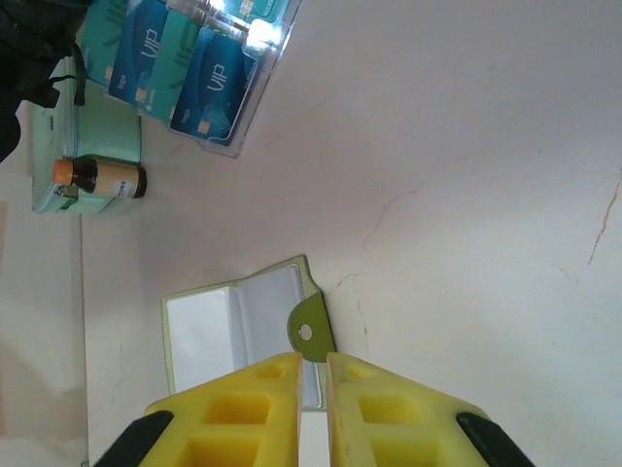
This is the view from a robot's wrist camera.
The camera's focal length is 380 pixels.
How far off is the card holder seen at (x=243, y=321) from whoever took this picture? 12.3 inches
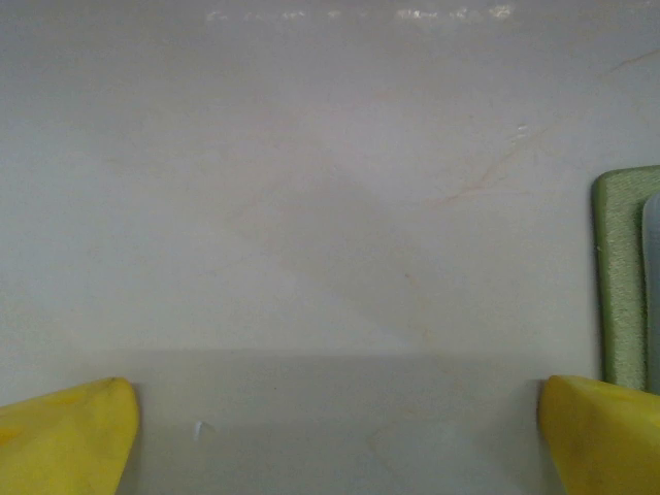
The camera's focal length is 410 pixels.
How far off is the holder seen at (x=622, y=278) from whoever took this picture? 3.5 inches
